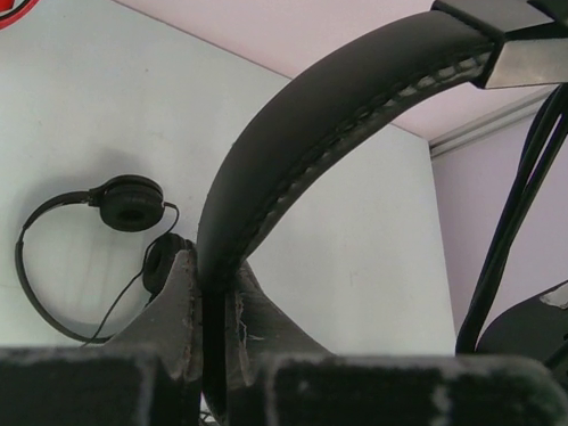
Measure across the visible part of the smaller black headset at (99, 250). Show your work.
Physical span ≈ 16.9 cm
Edge pixels: (34, 308), (162, 195)
Span in the image = √((162 - 34)² + (308 - 195)²) = 171 px
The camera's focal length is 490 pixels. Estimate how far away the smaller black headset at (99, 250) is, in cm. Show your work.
Distance = focal length × physical span / span in the image = 490 × 16.9 / 171 = 48.4 cm
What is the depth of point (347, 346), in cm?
69.4
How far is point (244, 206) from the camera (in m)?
0.100
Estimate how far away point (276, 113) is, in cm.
10.4
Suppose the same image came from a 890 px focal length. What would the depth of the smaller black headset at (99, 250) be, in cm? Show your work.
Distance = focal length × physical span / span in the image = 890 × 16.9 / 171 = 88.0 cm
